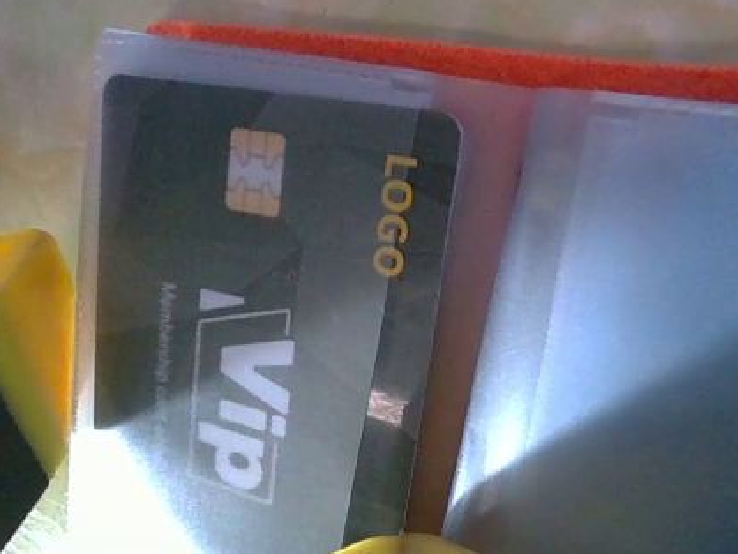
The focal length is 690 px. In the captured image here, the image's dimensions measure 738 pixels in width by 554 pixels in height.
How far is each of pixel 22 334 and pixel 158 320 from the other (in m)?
0.02

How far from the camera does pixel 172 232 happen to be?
0.10m

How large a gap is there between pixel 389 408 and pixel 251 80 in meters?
0.05

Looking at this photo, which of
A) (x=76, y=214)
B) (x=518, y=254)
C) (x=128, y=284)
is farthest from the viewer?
(x=76, y=214)

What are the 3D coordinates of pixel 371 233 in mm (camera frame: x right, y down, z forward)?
(0, -6, 89)

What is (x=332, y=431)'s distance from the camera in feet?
0.31

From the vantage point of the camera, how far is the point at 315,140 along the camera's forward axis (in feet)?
0.30

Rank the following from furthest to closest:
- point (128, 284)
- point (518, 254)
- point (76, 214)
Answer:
point (76, 214), point (128, 284), point (518, 254)

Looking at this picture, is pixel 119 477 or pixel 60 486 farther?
pixel 60 486

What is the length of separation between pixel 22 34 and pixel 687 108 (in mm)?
119

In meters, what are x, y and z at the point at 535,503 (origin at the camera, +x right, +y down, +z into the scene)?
(0.021, 0.029, 0.086)

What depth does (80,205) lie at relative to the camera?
13.0cm

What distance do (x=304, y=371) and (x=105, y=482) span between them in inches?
1.84

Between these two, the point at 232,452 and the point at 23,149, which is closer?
the point at 232,452

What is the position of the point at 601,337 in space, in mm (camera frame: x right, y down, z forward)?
(27, 7, 79)

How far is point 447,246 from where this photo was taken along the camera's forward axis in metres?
0.09

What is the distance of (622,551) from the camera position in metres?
0.08

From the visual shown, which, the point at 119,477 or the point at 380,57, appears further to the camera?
the point at 119,477

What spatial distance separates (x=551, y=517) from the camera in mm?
85

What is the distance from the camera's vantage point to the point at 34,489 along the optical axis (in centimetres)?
10.8

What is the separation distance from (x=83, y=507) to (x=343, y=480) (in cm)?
5.4

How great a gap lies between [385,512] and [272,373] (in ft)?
0.08

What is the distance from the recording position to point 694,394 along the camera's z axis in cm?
7.5
